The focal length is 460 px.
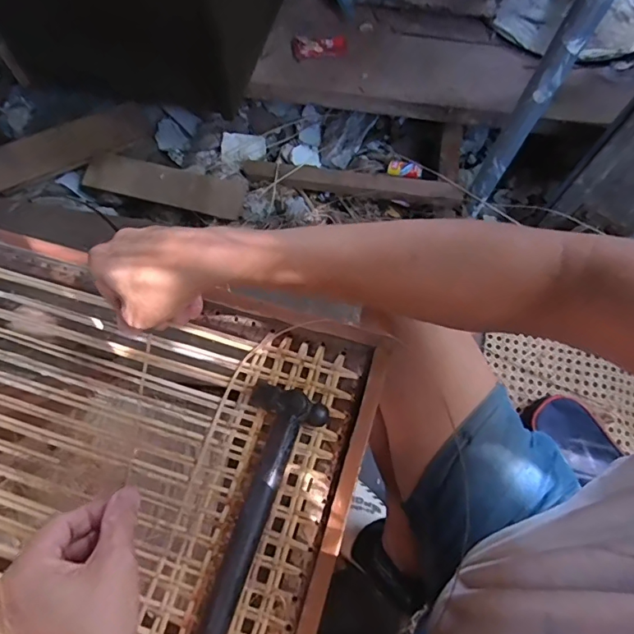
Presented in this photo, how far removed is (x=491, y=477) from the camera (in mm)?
460

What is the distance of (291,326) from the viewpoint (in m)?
0.383

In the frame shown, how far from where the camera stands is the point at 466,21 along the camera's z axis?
1.220 metres

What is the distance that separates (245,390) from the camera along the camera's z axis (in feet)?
1.208

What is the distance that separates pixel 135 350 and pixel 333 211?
0.829 meters

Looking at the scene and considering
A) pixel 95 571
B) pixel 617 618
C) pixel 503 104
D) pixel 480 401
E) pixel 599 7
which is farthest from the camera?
pixel 503 104

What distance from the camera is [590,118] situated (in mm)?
1071

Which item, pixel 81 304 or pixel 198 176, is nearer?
pixel 81 304

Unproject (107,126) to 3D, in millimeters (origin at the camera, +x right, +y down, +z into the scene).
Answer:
(-561, -508, 1224)

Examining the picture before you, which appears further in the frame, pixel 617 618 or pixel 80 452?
pixel 80 452

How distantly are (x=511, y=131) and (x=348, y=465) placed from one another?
2.551 ft

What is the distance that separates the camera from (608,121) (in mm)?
1054

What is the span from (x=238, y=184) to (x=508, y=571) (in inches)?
40.92

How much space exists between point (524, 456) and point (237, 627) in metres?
0.321

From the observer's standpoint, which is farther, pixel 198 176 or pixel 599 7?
pixel 198 176

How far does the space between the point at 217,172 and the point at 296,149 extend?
0.221m

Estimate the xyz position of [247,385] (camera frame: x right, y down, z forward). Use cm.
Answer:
(-5.6, 5.5, 37.0)

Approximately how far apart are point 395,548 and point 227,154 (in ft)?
3.401

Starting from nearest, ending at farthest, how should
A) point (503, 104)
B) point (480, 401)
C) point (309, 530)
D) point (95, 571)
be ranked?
1. point (95, 571)
2. point (309, 530)
3. point (480, 401)
4. point (503, 104)

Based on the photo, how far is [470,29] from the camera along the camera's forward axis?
1.216m

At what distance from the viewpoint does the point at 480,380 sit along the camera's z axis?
1.565 ft

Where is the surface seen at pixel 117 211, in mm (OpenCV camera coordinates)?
(-506, -268, 1165)

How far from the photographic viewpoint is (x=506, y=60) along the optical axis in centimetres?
118.7
